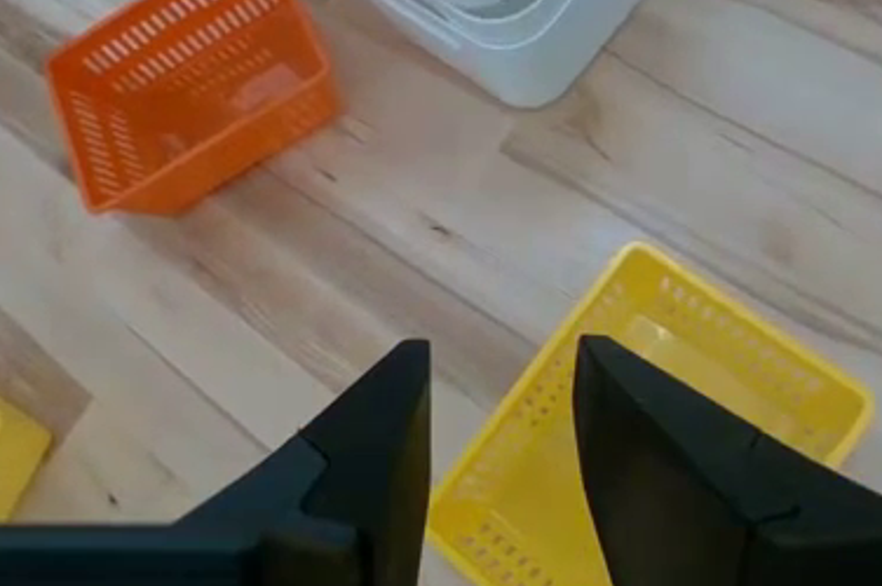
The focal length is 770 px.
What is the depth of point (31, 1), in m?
0.55
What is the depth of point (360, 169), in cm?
43.8
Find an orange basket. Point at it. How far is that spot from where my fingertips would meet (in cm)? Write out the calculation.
Where the fingertips would meet: at (506, 376), depth ~ 10.9 cm
Orange basket: at (193, 85), depth ~ 47.3 cm
Ahead = object depth - fingertip depth = 47.3 - 10.9 = 36.4 cm
Right of the fingertips ~ -15.8 cm
Down from the fingertips ~ -11.7 cm
Straight-line distance = sqrt(ahead**2 + right**2 + down**2) = sqrt(36.4**2 + (-15.8)**2 + (-11.7)**2) = 41.4 cm
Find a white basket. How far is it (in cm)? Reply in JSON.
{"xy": [526, 50], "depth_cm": 36.6}
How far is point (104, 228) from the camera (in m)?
0.48
